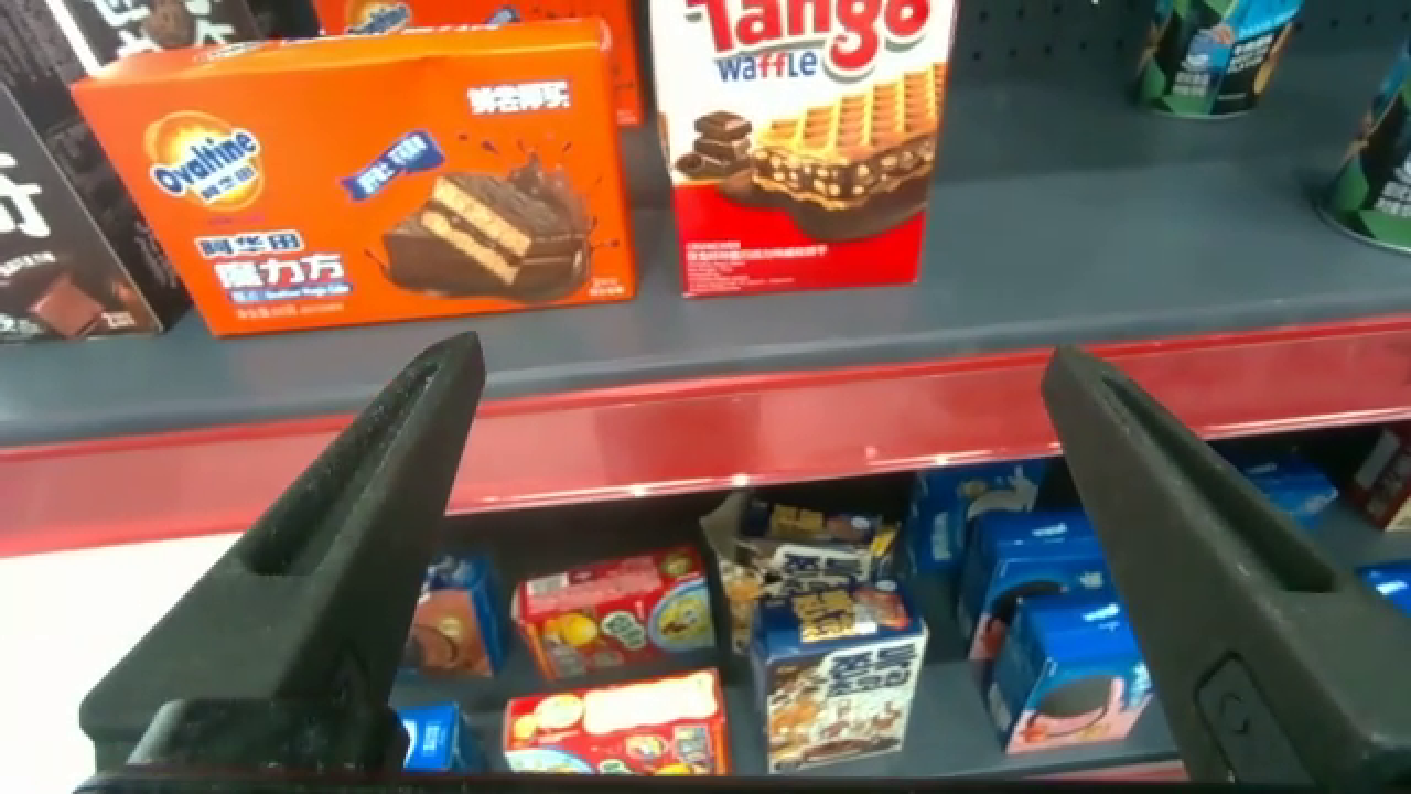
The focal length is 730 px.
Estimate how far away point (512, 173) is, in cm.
26.0
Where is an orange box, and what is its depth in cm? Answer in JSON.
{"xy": [375, 177], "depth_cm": 25.9}
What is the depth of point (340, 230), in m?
0.271
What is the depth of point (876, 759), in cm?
56.2
